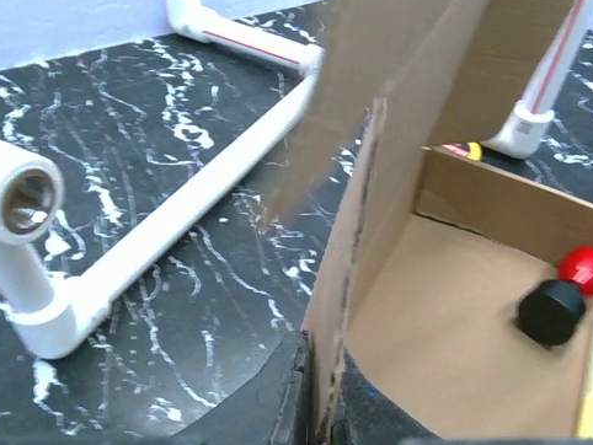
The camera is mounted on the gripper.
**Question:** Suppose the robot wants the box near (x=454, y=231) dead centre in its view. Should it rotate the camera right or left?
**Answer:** Right

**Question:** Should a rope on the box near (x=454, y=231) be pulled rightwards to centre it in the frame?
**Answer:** No

